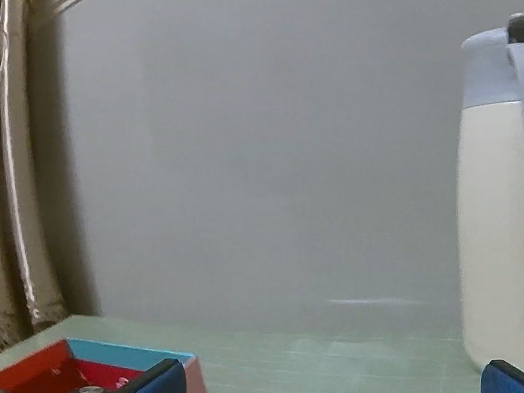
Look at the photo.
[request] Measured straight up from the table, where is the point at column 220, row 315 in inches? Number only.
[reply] 0.0
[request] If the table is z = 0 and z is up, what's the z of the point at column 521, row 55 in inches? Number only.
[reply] 9.3
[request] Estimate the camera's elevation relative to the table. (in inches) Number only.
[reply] 7.4
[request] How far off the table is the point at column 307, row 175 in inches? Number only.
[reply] 6.5
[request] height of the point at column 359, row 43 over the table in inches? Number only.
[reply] 11.9
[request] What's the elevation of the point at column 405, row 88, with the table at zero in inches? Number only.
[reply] 9.6
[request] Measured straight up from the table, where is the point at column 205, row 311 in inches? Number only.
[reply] 0.0
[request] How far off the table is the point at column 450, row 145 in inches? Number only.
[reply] 7.1
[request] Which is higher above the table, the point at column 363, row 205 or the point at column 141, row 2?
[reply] point at column 141, row 2
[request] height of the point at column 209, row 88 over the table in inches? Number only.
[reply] 11.4
